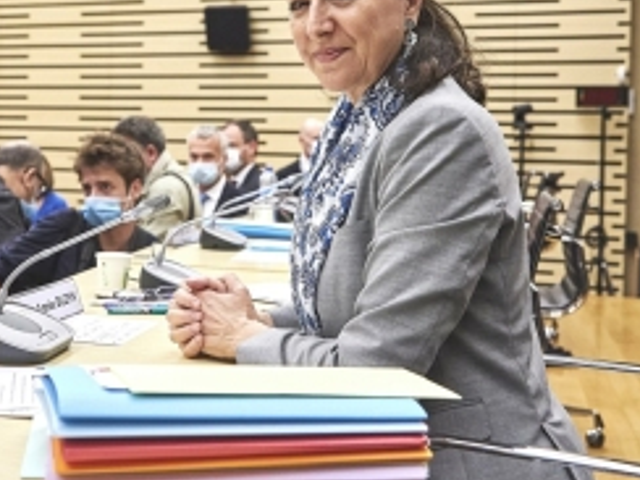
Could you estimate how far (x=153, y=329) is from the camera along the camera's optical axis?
1.98 meters

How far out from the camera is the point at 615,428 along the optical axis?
4067 millimetres

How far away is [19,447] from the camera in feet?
4.02

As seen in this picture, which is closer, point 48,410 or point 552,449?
point 48,410

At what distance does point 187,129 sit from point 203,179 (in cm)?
202

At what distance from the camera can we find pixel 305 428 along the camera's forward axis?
110cm

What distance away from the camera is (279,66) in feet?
26.2

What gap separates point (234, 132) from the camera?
725 cm

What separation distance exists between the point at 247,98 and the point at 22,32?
218cm

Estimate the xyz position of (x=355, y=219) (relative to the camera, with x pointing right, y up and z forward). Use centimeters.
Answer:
(5, 3, 152)

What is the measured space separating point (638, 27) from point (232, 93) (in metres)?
3.17

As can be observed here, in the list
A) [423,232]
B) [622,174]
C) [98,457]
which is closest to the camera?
[98,457]

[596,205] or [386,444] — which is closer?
[386,444]

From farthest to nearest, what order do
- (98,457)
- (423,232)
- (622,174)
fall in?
(622,174)
(423,232)
(98,457)

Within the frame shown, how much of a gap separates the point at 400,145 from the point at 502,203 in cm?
16

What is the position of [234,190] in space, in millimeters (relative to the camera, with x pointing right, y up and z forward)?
(-568, 331, 6492)

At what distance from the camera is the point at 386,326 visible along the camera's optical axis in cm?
136

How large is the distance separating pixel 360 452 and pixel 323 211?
1.84 feet

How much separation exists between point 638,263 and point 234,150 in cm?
314

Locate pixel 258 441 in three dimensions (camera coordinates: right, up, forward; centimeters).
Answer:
(-7, -22, 109)

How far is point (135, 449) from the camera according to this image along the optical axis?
1.07 m

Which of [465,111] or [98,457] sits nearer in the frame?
[98,457]

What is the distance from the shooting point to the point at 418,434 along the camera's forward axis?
1120mm
